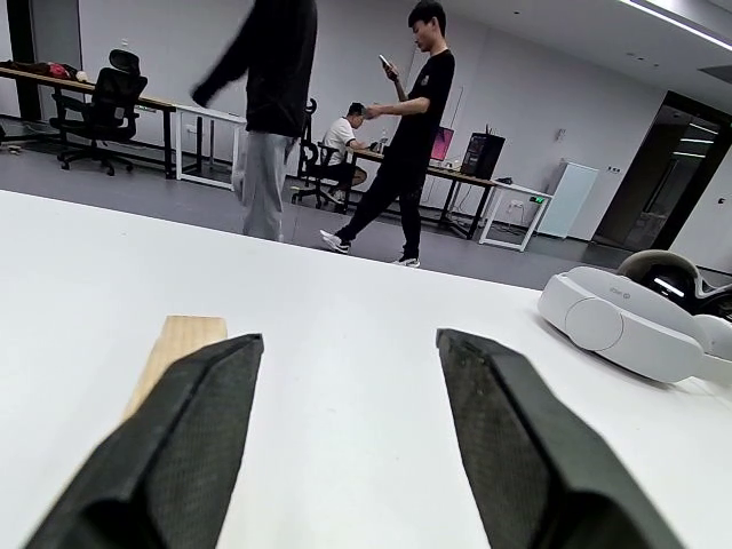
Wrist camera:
(1) What distance separates the surface at x=337, y=467 from the camera?
Solution: ~6.8 in
(2) What distance is the surface at x=276, y=506 from the camera at?
Solution: ~5.9 in
(3) Need the camera-distance difference: the surface at x=546, y=313 minus the surface at x=386, y=480.
Solution: ~8.3 in
